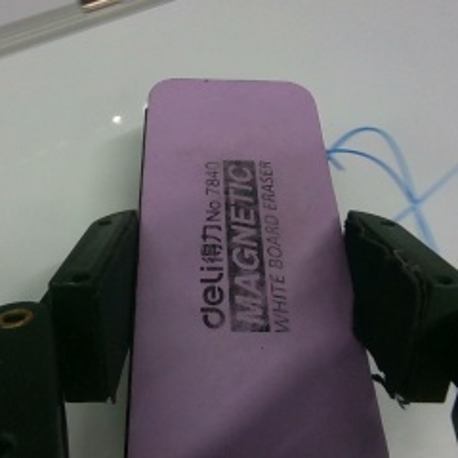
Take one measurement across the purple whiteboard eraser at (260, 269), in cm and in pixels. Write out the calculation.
Real size ≈ 4.4 cm
Edge pixels: (140, 269), (346, 269)
Apparent size = 346 - 140 = 206 px
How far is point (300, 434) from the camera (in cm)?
7.4
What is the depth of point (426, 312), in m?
0.066
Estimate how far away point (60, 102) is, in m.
0.157
